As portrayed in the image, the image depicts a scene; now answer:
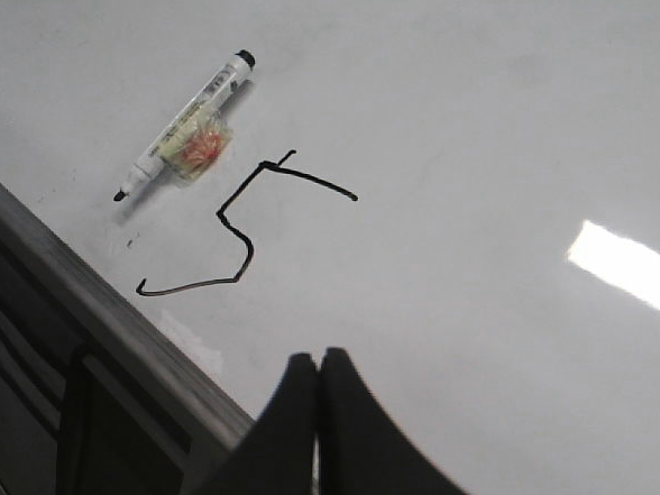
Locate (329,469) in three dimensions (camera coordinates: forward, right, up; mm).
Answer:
(90, 0, -36)

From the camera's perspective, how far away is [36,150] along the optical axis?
1.379ft

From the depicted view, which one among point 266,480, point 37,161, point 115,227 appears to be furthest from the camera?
point 37,161

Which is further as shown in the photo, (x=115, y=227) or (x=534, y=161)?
(x=115, y=227)

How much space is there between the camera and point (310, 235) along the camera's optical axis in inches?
12.69

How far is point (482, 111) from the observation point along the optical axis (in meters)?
0.323

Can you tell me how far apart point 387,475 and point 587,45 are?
0.323 m

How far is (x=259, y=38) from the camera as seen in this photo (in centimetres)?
40.7

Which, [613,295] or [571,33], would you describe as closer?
[613,295]

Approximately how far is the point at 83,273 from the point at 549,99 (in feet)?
0.988

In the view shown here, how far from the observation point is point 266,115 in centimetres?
37.3

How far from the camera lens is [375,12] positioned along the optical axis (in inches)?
15.09

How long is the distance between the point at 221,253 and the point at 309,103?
116 millimetres

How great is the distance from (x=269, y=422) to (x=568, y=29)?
328 millimetres

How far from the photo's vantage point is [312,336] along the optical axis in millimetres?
296

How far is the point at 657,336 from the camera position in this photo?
0.248m

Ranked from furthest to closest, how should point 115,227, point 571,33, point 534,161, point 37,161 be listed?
point 37,161 > point 115,227 > point 571,33 > point 534,161

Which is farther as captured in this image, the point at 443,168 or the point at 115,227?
the point at 115,227

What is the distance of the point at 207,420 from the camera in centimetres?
28.4

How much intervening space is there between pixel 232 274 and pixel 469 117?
0.167m

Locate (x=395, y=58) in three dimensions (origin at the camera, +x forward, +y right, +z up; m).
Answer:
(0.359, 0.043, 0.123)

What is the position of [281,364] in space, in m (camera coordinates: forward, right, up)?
(0.296, -0.026, -0.063)

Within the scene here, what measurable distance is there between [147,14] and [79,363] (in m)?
0.288
